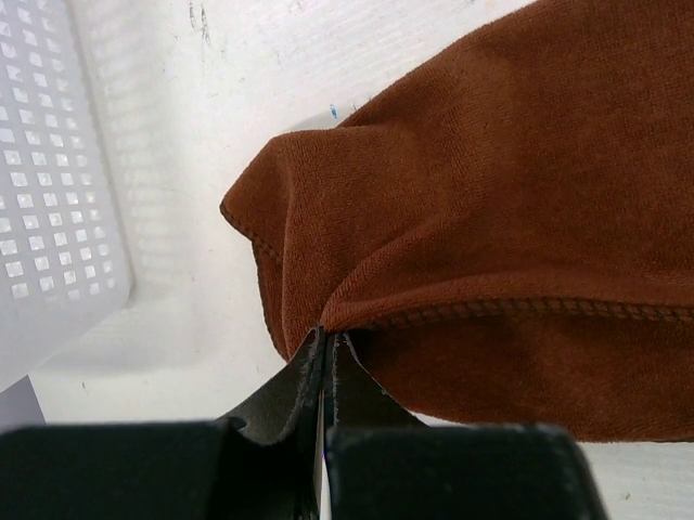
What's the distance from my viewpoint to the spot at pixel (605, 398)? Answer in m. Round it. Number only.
0.16
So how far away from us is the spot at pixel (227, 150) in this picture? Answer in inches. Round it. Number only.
9
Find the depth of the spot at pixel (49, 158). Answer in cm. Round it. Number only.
22
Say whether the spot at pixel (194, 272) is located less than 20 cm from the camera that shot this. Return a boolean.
false
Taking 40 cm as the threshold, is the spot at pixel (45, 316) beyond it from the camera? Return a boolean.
false
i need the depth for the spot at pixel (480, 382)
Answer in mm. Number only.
168
